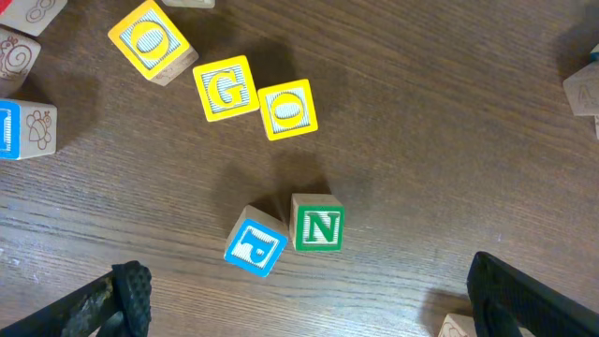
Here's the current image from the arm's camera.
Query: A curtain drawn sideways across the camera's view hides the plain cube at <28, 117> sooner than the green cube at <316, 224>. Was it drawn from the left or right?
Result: left
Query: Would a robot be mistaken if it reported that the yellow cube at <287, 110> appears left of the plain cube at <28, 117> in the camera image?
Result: yes
